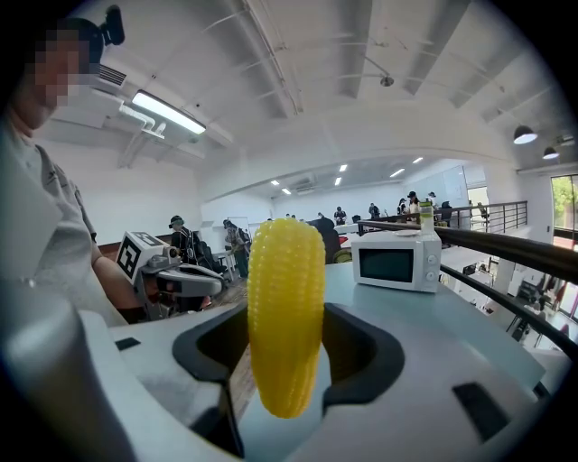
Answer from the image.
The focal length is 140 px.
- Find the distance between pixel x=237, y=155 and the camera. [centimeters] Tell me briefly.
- The z-distance from the camera to pixel x=237, y=155 is 269.3 cm.
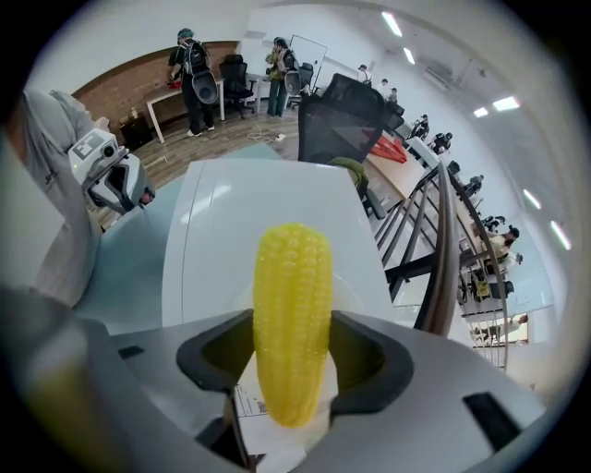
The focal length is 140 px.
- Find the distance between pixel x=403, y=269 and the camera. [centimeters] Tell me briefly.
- The z-distance from the camera to pixel x=403, y=269 is 48.7 cm.
